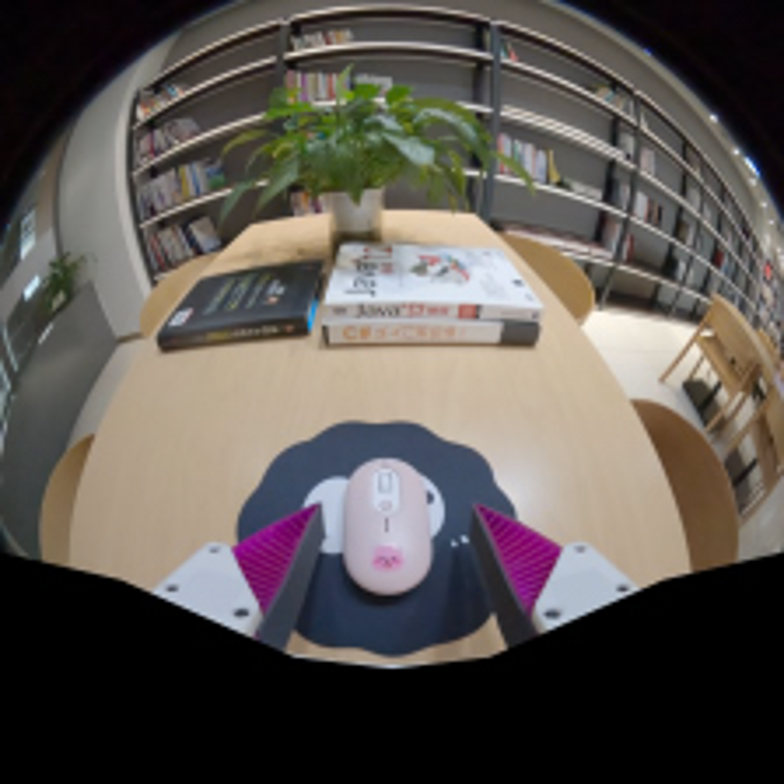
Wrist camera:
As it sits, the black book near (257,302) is 3.0 centimetres tall.
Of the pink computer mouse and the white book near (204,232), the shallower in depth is the pink computer mouse.
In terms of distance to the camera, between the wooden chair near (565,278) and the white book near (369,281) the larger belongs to the wooden chair.
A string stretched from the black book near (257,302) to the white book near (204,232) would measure 180.9 centimetres.
